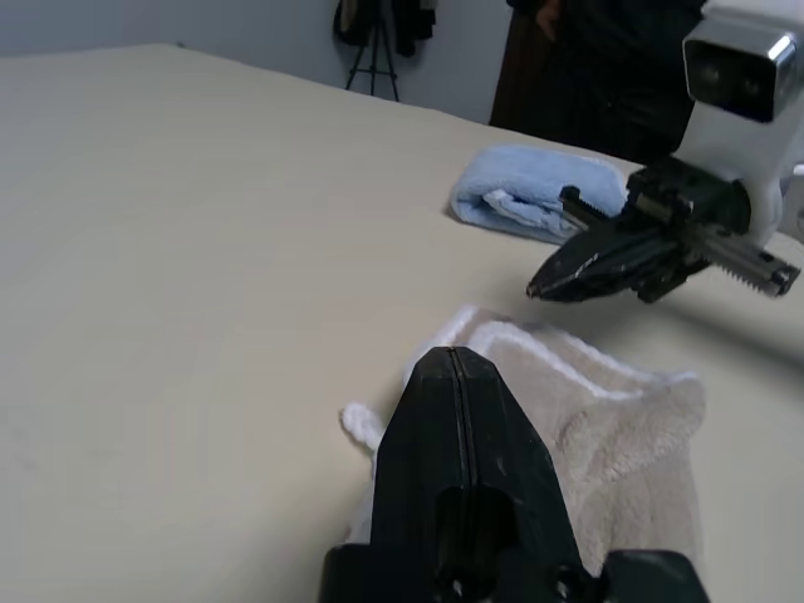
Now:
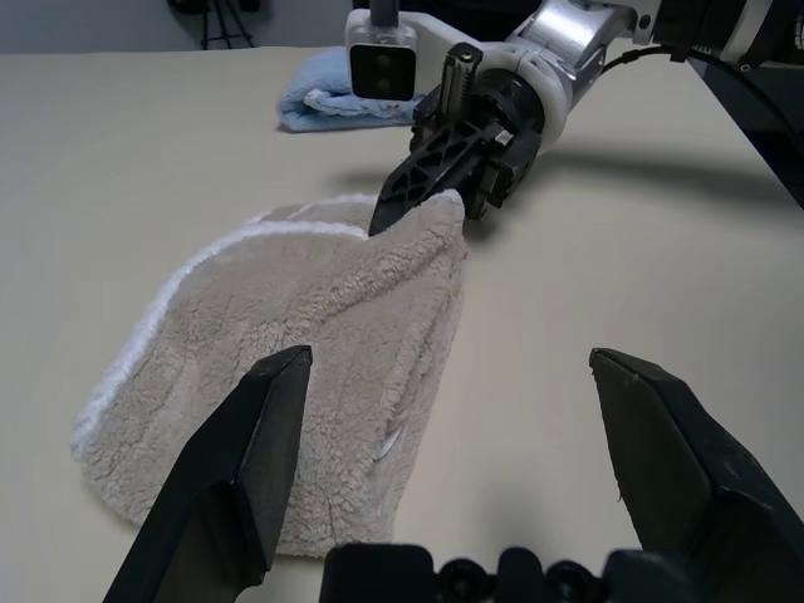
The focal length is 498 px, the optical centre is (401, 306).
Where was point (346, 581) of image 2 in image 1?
on the gripper
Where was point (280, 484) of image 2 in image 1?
on the gripper
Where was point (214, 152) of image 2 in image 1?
[380, 222]
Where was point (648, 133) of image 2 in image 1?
out of view
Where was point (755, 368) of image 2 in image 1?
out of view
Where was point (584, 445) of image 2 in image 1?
out of view
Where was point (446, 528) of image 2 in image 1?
out of view
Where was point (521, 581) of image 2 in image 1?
on the gripper
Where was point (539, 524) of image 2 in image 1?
out of view
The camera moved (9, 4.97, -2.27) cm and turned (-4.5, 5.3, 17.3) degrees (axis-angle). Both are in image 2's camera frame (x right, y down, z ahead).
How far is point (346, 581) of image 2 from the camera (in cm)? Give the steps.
Same point in image 1: it moves with the camera, so can't triangulate
Estimated depth ≈ 6.1 cm
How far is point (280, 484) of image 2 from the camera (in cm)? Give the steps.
Same point in image 1: it moves with the camera, so can't triangulate
Estimated depth ≈ 9.4 cm
